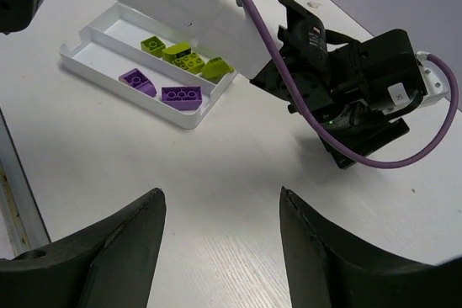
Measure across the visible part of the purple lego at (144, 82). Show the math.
True span: about 5.7 cm
Edges: (125, 73), (155, 88)
Apparent span = sqrt((155 - 125)^2 + (88 - 73)^2) = 34 px
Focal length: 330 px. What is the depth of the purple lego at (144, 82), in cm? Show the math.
Depth = focal length * true span / apparent span = 330 * 5.7 / 34 = 55.3 cm
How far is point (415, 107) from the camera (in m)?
0.324
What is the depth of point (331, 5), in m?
0.746
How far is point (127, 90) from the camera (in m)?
0.519
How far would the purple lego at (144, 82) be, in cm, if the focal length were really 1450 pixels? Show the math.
Depth = focal length * true span / apparent span = 1450 * 5.7 / 34 = 243.1 cm
